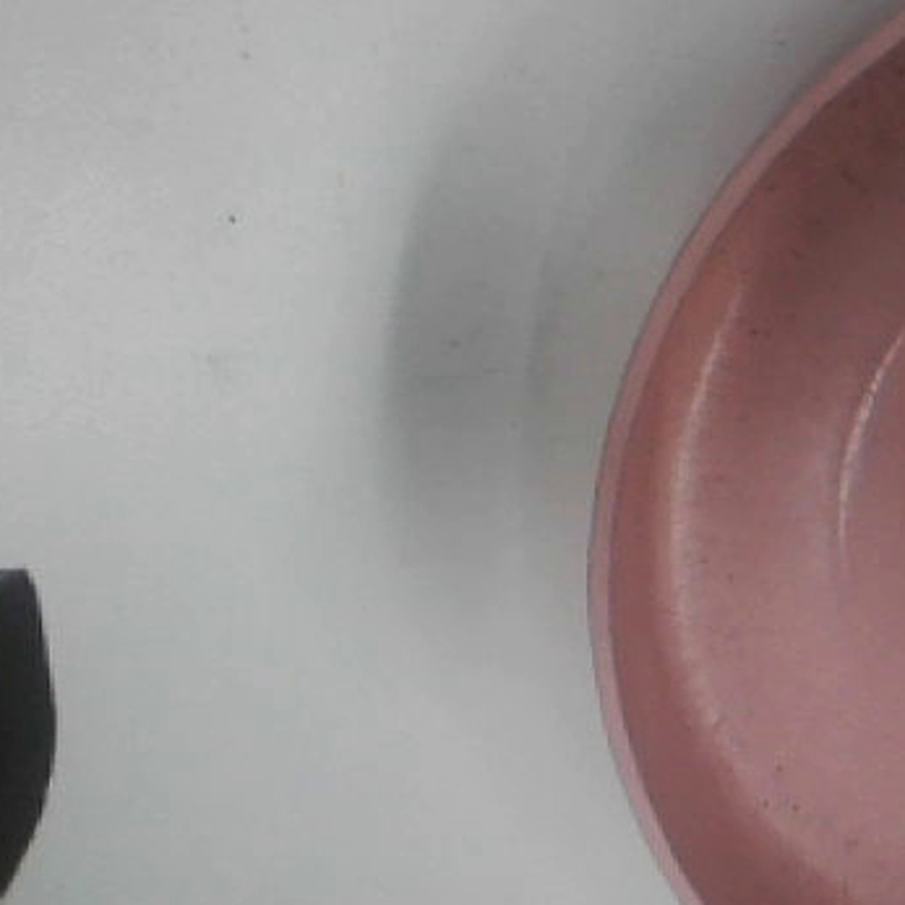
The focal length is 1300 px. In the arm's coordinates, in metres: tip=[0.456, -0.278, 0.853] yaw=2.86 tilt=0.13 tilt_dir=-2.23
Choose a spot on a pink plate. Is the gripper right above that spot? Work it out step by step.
Pink plate: at (848, 517)
Spot straight below the gripper: (505, 383)
Offset right in the image ≈ 0.057 m
Offset up in the image ≈ -0.023 m
Image right, in the arm's axes = (cos(yaw), sin(yaw)) = (cos(2.86), sin(2.86)) = (-0.961, 0.278)
Image up, in the arm's axes = (-sin(yaw), cos(yaw)) = (-0.278, -0.961)
Move = offset right × image right + offset up × image up = 0.057 × (-0.961, 0.278) + (-0.023) × (-0.278, -0.961) = (-0.048, 0.038) m
Target = tip + move = (0.456, -0.278) + (-0.048, 0.038) = (0.408, -0.240) m
Distance to move = √((-0.048)² + 0.038²) = 0.061 m
Lined up (within 0.02 m)? 0.061 ≥ 0.02, so no
